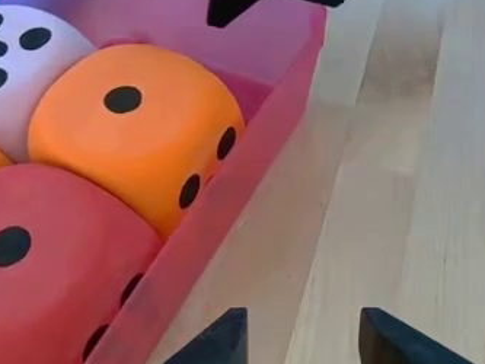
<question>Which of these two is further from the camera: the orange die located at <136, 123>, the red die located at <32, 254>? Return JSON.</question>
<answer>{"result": "orange die"}</answer>
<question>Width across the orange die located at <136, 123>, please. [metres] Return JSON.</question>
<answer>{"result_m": 0.081}</answer>
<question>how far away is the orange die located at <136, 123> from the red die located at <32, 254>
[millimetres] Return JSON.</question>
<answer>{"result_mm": 69}</answer>
